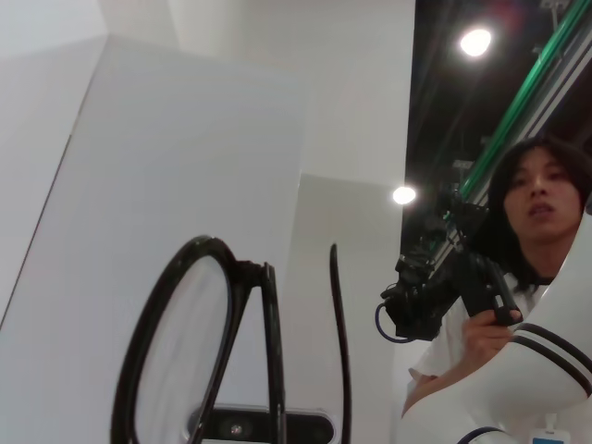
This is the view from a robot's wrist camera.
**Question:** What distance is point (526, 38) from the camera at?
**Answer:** 3554 mm

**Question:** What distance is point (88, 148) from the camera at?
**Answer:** 918 mm

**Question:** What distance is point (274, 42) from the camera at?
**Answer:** 2440 mm

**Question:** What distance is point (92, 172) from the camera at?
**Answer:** 898 mm

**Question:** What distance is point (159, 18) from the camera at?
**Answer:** 1359 mm

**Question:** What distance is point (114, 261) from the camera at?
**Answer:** 835 mm

